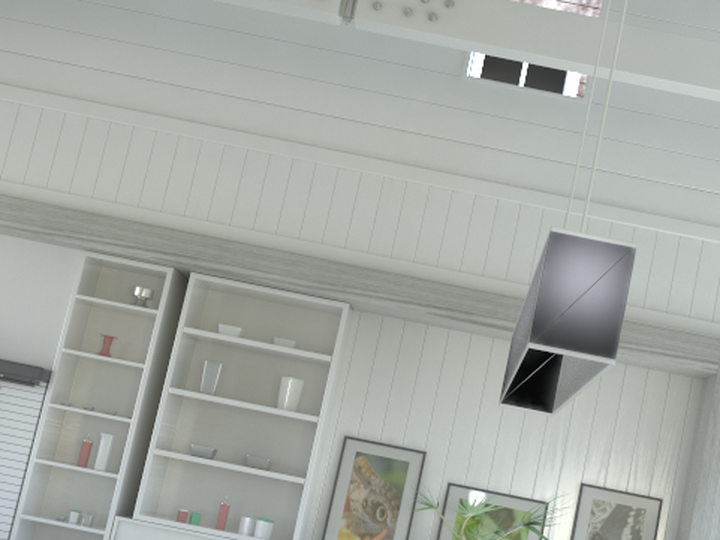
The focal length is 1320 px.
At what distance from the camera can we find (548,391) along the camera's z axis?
479cm

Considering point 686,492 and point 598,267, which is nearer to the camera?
point 598,267

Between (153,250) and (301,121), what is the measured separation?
3.74ft

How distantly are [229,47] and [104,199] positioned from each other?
1.16 m

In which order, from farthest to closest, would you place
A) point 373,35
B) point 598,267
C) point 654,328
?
point 373,35 > point 654,328 > point 598,267

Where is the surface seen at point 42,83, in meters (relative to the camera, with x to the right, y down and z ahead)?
(-1.85, -1.10, 8.01)

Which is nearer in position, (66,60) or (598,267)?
(598,267)

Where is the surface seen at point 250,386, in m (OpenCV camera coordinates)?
(-0.66, 0.71, 8.11)

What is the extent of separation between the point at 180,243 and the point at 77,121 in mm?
980

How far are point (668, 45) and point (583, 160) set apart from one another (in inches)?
90.6

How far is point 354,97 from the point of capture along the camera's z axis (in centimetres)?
786

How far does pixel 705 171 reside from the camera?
25.1ft

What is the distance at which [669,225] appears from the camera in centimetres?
758

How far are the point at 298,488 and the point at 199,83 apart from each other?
97.6 inches

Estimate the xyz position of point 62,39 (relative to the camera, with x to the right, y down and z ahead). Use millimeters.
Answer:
(-1744, -1358, 8038)

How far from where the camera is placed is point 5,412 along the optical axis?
25.4 ft

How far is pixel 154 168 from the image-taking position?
7.87 m

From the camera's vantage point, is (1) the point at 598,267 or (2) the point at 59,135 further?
(2) the point at 59,135

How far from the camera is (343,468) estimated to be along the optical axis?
25.6ft

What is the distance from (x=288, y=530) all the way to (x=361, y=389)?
948 mm

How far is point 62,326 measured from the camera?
7855 mm

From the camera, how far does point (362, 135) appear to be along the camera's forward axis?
782 cm

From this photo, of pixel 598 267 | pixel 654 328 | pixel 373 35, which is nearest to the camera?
pixel 598 267
